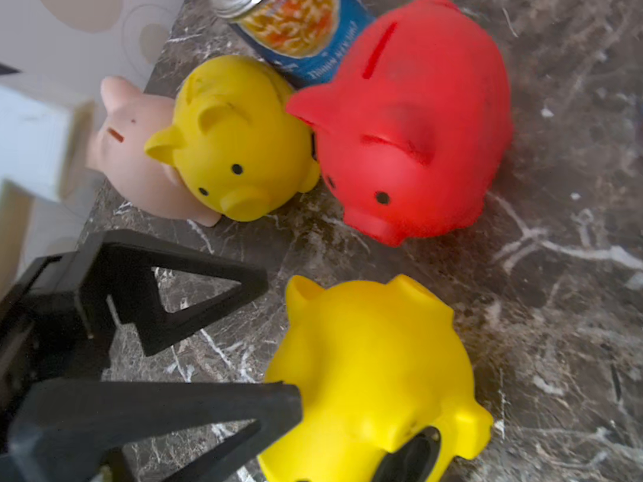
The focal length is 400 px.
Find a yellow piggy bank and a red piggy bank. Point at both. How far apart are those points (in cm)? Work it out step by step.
Yellow piggy bank: at (234, 145), depth ≈ 26.9 cm
Red piggy bank: at (411, 123), depth ≈ 17.1 cm
Gap across the image ≈ 11.3 cm
Depth gap = 26.9 - 17.1 = 9.8 cm
Total distance = √(gap across the image² + depth gap²) = √(11.3² + 9.8²) = 15.0 cm
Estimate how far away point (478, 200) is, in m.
0.224
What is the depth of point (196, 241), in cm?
41.1
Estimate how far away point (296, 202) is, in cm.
34.7
